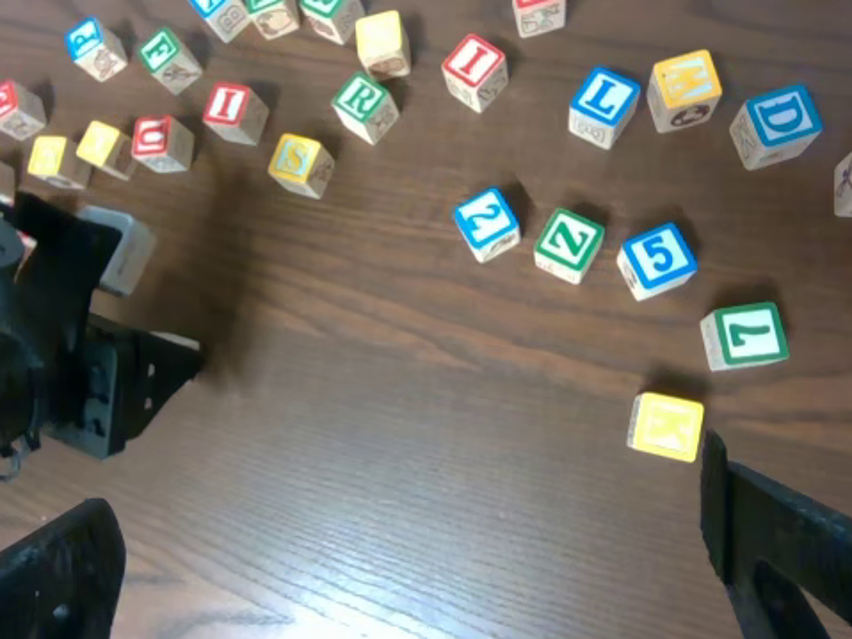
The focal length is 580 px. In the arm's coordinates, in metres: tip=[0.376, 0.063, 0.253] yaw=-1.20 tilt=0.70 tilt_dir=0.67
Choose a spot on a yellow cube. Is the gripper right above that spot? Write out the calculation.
Yellow cube: at (666, 428)
Spot straight below the gripper: (502, 475)
Offset right in the image ≈ 0.086 m
Offset up in the image ≈ 0.026 m
Image right, in the arm's axes = (cos(yaw), sin(yaw)) = (cos(-1.20), sin(-1.20)) = (0.362, -0.932)
Image up, in the arm's axes = (-sin(yaw), cos(yaw)) = (0.932, 0.362)
Move = offset right * image right + offset up * image up = 0.086 * (0.362, -0.932) + 0.026 * (0.932, 0.362) = (0.055, -0.071) m
Goal = tip + move = (0.376, 0.063) + (0.055, -0.071) = (0.431, -0.008) m
Length of the move = sqrt(0.055^2 + (-0.071)^2) = 0.090 m
Lined up (within 0.02 m)? 0.090 >= 0.02, so no
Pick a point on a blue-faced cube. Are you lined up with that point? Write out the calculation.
Blue-faced cube: at (657, 260)
Spot straight below the gripper: (502, 475)
Offset right in the image ≈ 0.090 m
Offset up in the image ≈ 0.114 m
Image right, in the arm's axes = (cos(yaw), sin(yaw)) = (cos(-1.20), sin(-1.20)) = (0.362, -0.932)
Image up, in the arm's axes = (-sin(yaw), cos(yaw)) = (0.932, 0.362)
Move = offset right * image right + offset up * image up = 0.090 * (0.362, -0.932) + 0.114 * (0.932, 0.362) = (0.139, -0.043) m
Goal = tip + move = (0.376, 0.063) + (0.139, -0.043) = (0.515, 0.020) m
Length of the move = sqrt(0.139^2 + (-0.043)^2) = 0.145 m
Lined up (within 0.02 m)? 0.145 >= 0.02, so no
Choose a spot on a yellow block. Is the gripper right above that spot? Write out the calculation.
Yellow block: at (685, 73)
Spot straight below the gripper: (502, 475)
Offset right in the image ≈ 0.115 m
Offset up in the image ≈ 0.224 m
Image right, in the arm's axes = (cos(yaw), sin(yaw)) = (cos(-1.20), sin(-1.20)) = (0.362, -0.932)
Image up, in the arm's axes = (-sin(yaw), cos(yaw)) = (0.932, 0.362)
Move = offset right * image right + offset up * image up = 0.115 * (0.362, -0.932) + 0.224 * (0.932, 0.362) = (0.250, -0.026) m
Goal = tip + move = (0.376, 0.063) + (0.250, -0.026) = (0.626, 0.037) m
Length of the move = sqrt(0.250^2 + (-0.026)^2) = 0.251 m
Lined up (within 0.02 m)? 0.251 >= 0.02, so no
